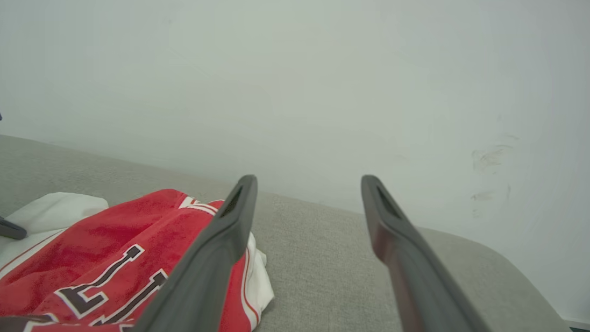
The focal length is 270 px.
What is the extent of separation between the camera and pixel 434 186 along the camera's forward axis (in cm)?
57.7

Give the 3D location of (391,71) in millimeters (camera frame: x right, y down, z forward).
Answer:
(190, -186, 509)

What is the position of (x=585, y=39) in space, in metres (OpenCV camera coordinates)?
(0.535, -0.235, 0.433)

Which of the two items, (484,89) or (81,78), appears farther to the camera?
(81,78)

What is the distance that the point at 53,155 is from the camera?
448 millimetres

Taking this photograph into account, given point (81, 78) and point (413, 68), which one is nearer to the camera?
point (413, 68)

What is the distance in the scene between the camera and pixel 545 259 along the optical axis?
0.601 m

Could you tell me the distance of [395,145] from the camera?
1.832 feet

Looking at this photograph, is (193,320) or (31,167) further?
(31,167)

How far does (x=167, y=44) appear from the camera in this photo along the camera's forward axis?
559 millimetres

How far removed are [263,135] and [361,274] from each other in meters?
0.382

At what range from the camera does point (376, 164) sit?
580 mm

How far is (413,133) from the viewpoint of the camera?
54.4 cm

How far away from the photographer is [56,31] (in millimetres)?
588

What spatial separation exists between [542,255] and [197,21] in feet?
3.146

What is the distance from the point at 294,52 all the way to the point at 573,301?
961mm

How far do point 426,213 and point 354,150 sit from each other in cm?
23.2
